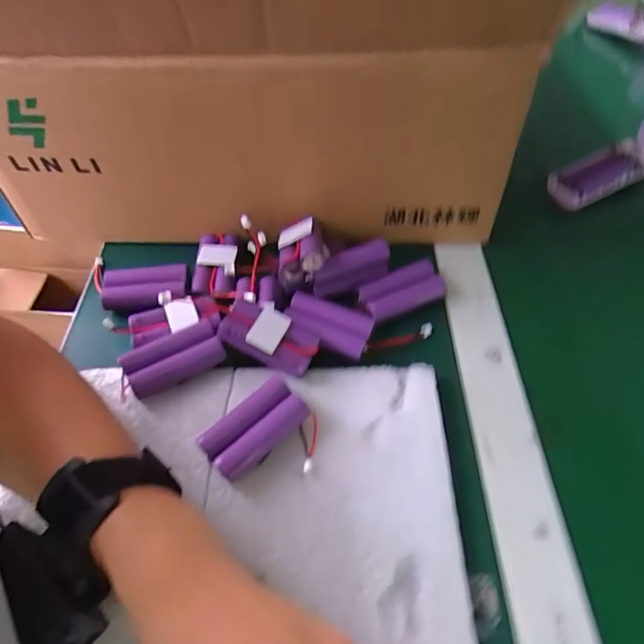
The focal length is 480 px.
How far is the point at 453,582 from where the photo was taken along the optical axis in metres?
0.26

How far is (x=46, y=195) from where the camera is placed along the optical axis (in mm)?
390

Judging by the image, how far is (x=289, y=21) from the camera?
0.34 meters

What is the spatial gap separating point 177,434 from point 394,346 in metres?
0.17

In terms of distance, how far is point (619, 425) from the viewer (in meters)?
0.52

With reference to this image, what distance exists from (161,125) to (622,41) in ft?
2.26

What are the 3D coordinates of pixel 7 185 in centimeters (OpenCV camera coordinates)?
(-25.1, -10.9, 38.4)

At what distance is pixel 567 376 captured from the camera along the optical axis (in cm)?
51.9

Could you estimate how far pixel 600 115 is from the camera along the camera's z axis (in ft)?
2.46

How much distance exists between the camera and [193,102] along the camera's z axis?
32.8cm

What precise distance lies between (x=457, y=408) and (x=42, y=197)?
36.4cm

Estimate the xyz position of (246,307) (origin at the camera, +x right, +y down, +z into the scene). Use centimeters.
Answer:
(-5.4, -1.0, 34.1)

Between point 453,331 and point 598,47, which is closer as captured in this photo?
point 453,331

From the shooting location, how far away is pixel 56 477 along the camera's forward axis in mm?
228

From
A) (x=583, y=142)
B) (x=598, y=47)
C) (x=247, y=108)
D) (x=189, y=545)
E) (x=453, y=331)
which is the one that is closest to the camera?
(x=189, y=545)

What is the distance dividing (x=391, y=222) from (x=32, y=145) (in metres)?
0.28

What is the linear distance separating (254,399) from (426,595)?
0.15m

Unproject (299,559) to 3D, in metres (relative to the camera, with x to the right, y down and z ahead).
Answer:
(-0.012, 0.132, 0.262)

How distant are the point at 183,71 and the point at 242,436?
0.759 ft

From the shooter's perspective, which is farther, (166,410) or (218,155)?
(218,155)

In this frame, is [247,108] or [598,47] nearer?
[247,108]

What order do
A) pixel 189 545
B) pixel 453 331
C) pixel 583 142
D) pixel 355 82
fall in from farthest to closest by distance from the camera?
pixel 583 142, pixel 453 331, pixel 355 82, pixel 189 545

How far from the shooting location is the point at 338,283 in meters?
0.39
